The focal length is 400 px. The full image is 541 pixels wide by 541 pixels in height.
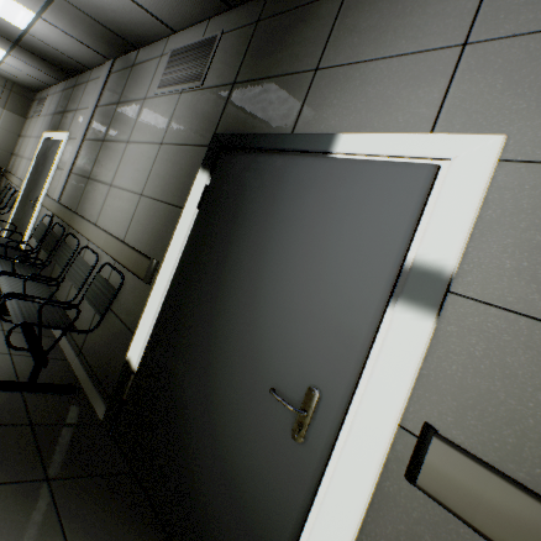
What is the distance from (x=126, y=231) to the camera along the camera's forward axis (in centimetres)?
339

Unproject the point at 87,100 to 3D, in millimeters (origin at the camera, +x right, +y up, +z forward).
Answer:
(-2781, 2573, 5577)

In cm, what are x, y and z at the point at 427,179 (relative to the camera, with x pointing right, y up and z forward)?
(59, 35, 154)

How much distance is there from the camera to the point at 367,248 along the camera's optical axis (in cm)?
165

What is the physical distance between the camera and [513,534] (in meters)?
1.14

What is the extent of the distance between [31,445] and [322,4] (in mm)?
3111

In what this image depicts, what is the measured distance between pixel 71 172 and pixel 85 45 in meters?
1.73

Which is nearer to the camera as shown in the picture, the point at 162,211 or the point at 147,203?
the point at 162,211

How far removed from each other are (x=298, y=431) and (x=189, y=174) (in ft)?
6.43

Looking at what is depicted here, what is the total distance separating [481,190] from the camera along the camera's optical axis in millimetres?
1398

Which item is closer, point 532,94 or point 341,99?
point 532,94

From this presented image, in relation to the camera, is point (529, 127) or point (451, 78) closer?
point (529, 127)

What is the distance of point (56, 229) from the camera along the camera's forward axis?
194 inches

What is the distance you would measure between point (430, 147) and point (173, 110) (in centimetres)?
252

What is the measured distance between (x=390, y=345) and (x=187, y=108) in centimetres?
261

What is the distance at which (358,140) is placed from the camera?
1811 mm

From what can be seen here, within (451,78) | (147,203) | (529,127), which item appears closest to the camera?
(529,127)

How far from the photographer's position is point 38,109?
27.3 ft

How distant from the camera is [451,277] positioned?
1.41 meters

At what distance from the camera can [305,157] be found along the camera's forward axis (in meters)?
2.02

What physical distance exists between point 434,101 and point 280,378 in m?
1.34

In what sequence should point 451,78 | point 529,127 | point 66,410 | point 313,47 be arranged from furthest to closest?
point 66,410, point 313,47, point 451,78, point 529,127

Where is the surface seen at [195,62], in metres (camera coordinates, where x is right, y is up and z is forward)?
(-0.66, 1.81, 3.25)
